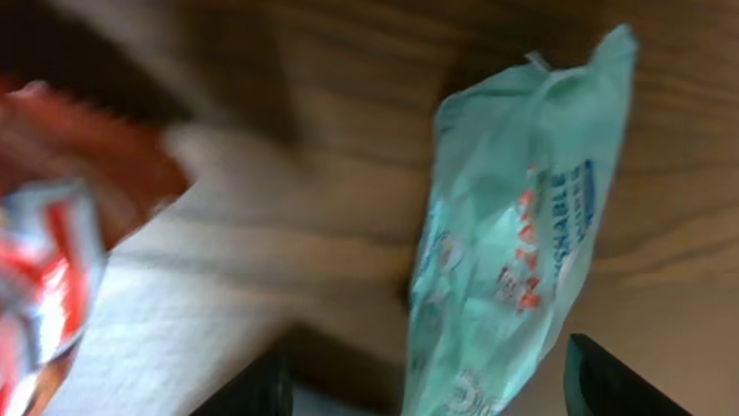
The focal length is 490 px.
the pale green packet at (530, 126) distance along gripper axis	1.8 inches
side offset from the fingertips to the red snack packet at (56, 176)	left: 2.4 inches
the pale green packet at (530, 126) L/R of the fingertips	right
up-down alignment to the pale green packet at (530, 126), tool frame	up: 1.5 inches
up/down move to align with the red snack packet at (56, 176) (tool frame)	up: 1.6 inches
